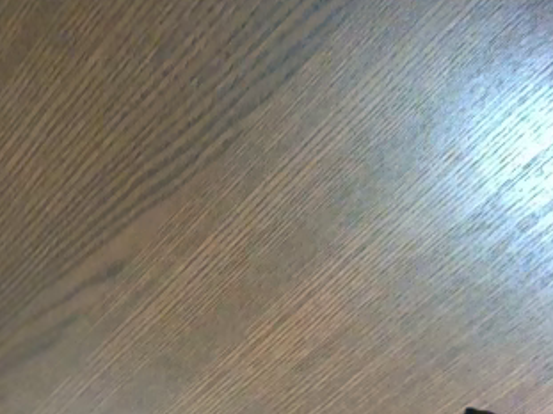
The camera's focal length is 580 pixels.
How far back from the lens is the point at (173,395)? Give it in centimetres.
28.2

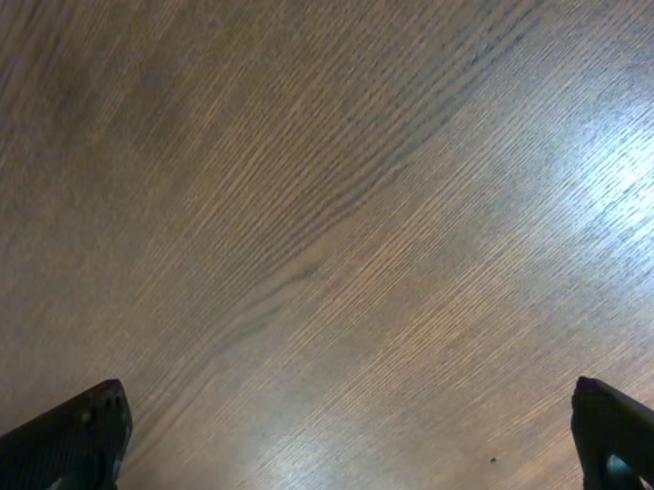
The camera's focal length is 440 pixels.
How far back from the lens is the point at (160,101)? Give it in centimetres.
22.2

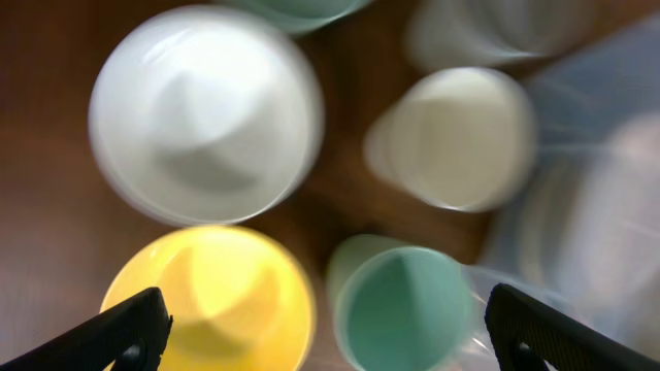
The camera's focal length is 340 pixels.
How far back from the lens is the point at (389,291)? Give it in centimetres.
24.7

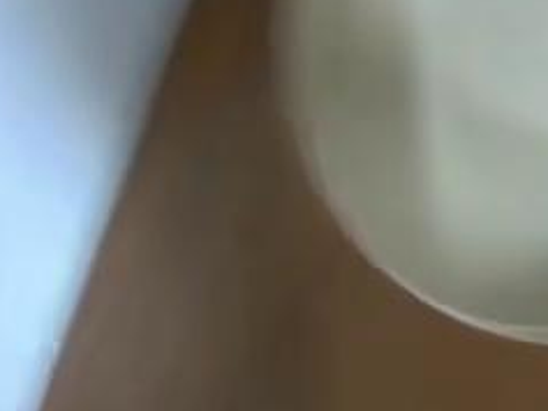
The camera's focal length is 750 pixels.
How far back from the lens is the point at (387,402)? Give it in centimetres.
36.9

